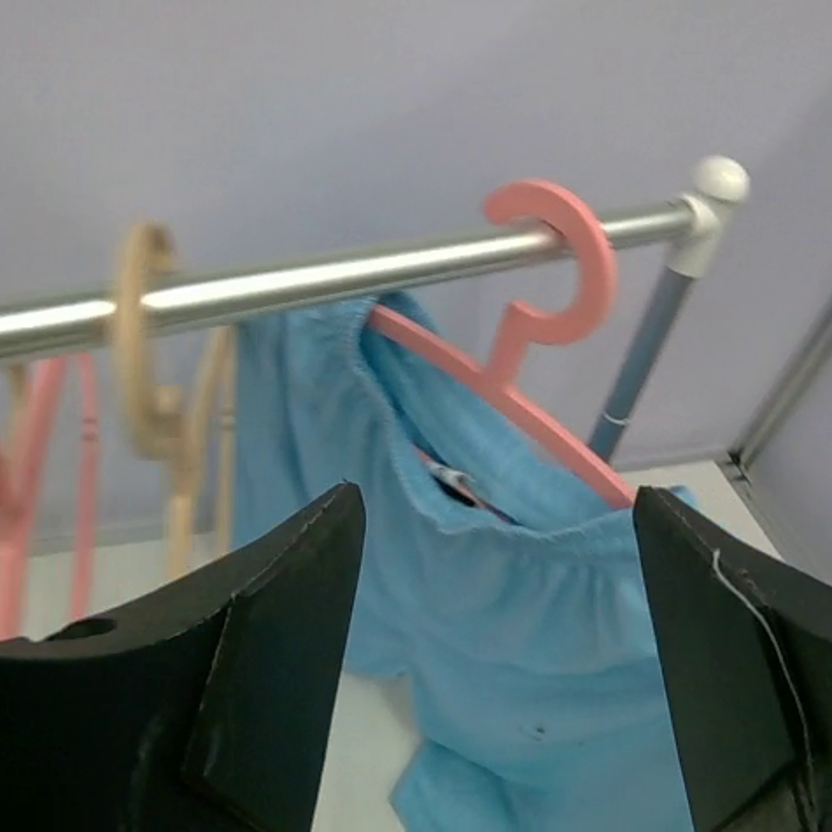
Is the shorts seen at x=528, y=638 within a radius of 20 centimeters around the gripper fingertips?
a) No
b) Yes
a
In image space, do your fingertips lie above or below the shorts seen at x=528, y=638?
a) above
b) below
a
